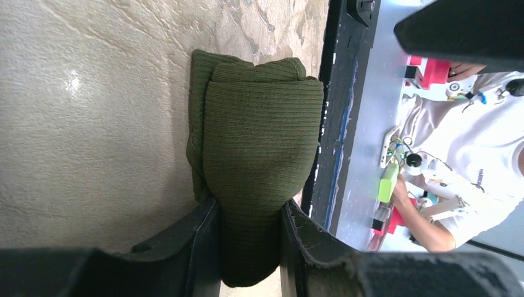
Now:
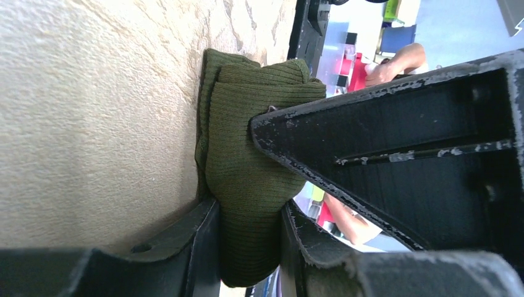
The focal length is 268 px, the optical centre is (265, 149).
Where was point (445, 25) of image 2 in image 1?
out of view
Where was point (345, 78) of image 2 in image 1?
[414, 68]
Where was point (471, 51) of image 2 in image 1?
out of view
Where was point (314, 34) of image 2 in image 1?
[357, 26]
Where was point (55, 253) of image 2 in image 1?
on the gripper
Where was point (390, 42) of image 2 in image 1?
hidden
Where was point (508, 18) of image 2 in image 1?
out of view
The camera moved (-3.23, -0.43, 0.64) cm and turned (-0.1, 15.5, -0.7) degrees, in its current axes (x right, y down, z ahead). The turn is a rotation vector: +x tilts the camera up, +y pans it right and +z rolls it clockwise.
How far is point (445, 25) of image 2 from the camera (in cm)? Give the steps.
Same point in image 1: out of view, so can't triangulate
Depth ≈ 218.1 cm
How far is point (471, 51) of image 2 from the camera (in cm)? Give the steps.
Same point in image 1: out of view, so can't triangulate
Depth ≈ 216.3 cm
